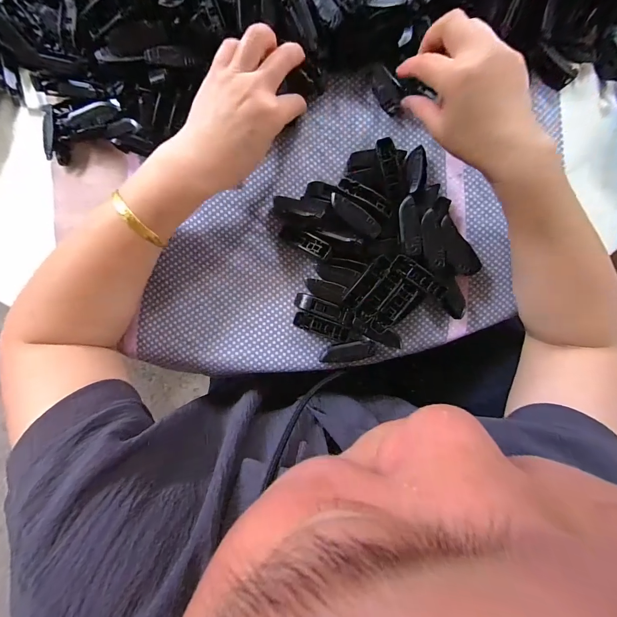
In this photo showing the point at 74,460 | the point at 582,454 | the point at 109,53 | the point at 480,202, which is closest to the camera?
the point at 74,460

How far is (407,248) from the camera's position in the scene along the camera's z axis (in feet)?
0.95

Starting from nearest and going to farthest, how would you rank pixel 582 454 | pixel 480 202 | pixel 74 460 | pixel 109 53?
pixel 74 460 → pixel 582 454 → pixel 109 53 → pixel 480 202

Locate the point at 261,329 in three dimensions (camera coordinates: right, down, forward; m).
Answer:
(-0.048, 0.021, 0.320)

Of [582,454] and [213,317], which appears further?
[213,317]

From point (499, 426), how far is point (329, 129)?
319 mm

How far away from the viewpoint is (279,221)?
0.31 metres

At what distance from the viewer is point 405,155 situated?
1.011ft

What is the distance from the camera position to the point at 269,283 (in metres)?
0.32

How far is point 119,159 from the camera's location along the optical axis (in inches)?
12.28

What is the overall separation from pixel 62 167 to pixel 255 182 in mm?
184

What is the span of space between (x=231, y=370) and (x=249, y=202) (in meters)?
0.17

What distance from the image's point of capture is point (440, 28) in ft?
0.83

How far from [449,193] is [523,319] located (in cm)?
14.8

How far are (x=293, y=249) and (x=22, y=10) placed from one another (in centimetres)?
31.0

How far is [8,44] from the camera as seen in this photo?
284 millimetres

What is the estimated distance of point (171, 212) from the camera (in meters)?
0.26

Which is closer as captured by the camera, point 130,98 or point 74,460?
point 74,460

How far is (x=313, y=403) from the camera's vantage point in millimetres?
348

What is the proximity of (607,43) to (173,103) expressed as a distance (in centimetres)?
42.3

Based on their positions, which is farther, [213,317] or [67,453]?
[213,317]

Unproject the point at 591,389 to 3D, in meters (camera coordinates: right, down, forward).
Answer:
(0.251, 0.071, 0.281)

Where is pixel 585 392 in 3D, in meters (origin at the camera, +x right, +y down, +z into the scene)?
(0.245, 0.074, 0.281)
